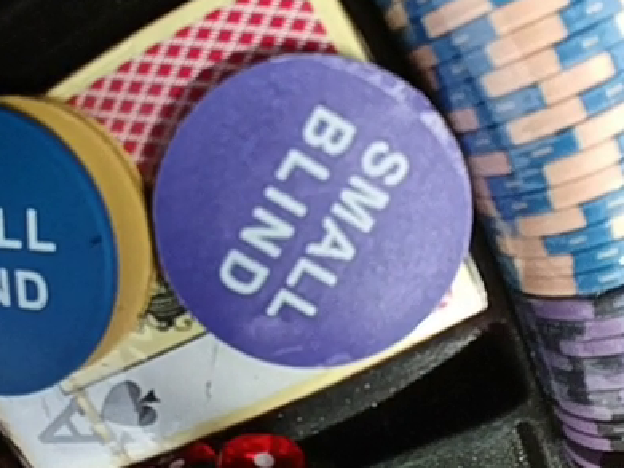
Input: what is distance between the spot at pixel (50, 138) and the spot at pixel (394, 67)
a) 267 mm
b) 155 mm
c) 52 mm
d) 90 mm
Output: c)
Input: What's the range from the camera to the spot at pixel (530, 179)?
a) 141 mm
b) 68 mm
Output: b)
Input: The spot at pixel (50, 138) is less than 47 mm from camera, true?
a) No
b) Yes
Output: a)
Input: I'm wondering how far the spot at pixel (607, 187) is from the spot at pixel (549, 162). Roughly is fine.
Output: 9 mm
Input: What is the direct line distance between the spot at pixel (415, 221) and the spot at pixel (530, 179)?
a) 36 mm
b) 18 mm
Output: b)
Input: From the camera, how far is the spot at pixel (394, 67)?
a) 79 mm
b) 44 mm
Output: a)
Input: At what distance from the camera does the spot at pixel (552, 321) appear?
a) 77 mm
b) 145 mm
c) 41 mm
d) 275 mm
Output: a)
